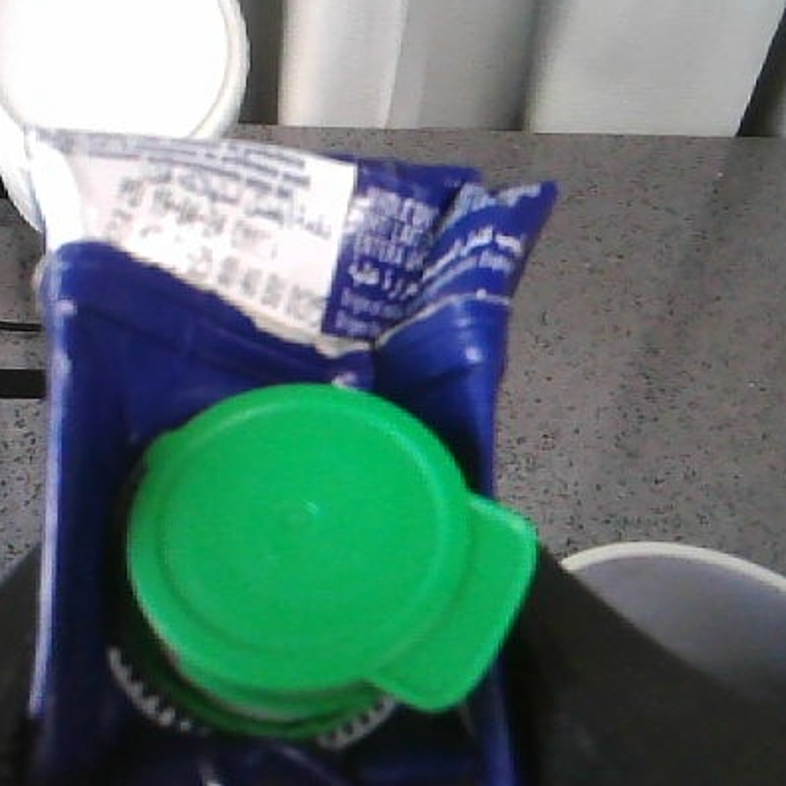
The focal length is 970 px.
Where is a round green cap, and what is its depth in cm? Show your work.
Position in the image: (320, 566)
Opposite edges: (128, 553), (534, 553)
Size in the image = 534 − 128 = 406 px
Physical size ≈ 3.3 cm
Depth = focal length × physical size ÷ size in the image = 970 × 3.3 ÷ 406 = 7.9 cm
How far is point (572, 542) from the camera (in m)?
0.32
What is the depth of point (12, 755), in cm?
7.5
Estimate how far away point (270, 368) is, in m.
0.09
